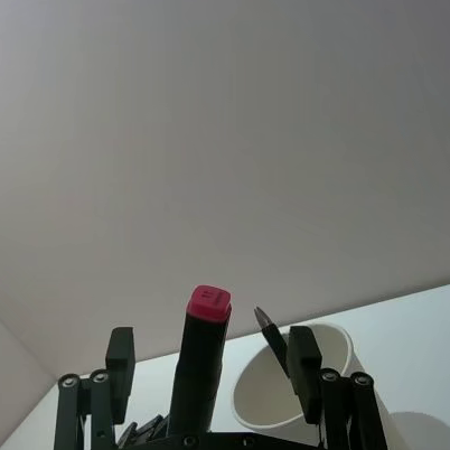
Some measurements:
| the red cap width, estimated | 1.3 centimetres |
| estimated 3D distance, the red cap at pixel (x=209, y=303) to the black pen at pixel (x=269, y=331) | 18.6 centimetres |
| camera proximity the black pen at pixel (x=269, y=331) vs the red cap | the red cap |
